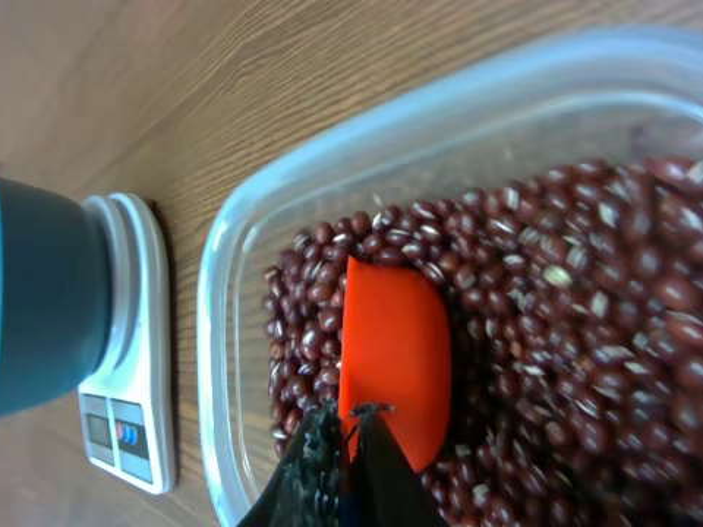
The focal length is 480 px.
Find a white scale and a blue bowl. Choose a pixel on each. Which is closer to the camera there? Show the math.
White scale: at (125, 407), depth ≈ 34.2 cm
Blue bowl: at (37, 293), depth ≈ 27.4 cm
Comparison: 27.4 < 34.2
Answer: blue bowl
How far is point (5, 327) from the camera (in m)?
0.259
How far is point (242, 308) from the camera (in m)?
0.157
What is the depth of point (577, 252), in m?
0.107
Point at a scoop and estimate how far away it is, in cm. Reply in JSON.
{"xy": [396, 334], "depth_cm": 12.1}
